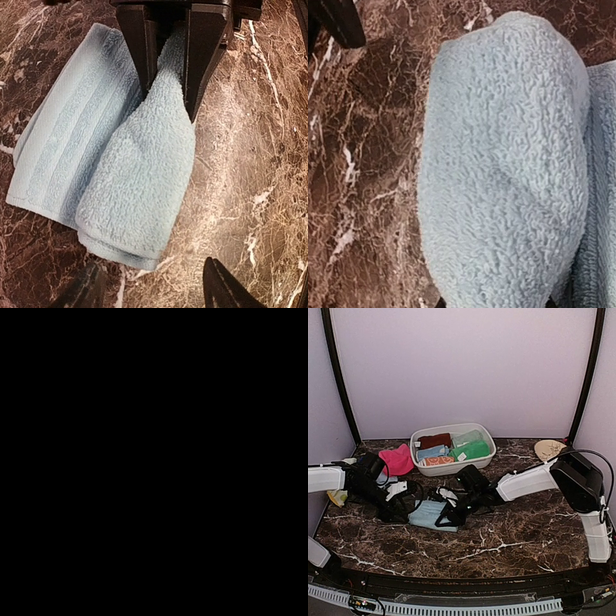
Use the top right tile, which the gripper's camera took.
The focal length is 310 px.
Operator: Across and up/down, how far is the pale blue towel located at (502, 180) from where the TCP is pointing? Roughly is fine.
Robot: right: 2 mm / up: 45 mm
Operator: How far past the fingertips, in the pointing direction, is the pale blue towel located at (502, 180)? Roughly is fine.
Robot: 5 mm
